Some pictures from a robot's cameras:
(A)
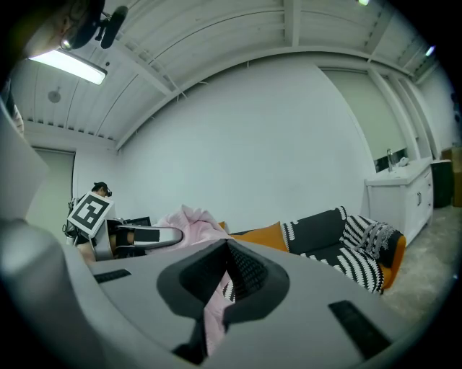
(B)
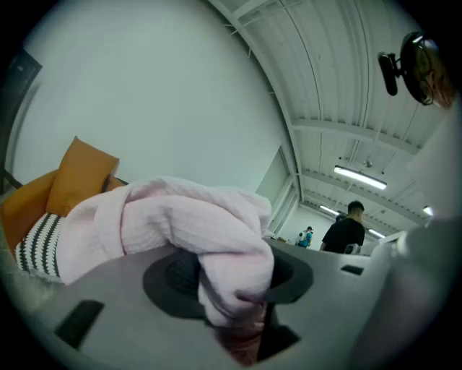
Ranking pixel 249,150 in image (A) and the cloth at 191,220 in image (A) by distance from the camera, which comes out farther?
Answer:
pixel 249,150 in image (A)
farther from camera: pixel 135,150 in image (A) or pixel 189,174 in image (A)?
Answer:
pixel 135,150 in image (A)
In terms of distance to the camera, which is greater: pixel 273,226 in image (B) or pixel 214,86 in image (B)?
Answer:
pixel 273,226 in image (B)
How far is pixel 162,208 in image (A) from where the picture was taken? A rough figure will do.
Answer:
1.4 meters
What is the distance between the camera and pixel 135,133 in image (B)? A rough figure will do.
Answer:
0.7 meters
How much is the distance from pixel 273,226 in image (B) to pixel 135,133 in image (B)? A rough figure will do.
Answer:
4.4 meters
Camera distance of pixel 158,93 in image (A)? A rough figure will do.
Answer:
1.1 meters
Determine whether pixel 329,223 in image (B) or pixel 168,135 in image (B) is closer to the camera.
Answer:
pixel 168,135 in image (B)
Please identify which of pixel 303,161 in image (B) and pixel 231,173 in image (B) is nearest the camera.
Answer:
pixel 231,173 in image (B)
